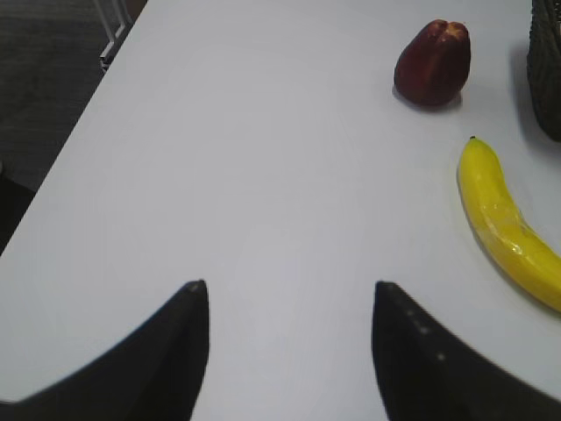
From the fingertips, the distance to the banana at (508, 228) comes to 269 mm.
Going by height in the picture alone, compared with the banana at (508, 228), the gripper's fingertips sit lower.
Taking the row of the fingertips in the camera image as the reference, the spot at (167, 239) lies above it.
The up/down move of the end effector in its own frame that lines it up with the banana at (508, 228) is 65 mm down.
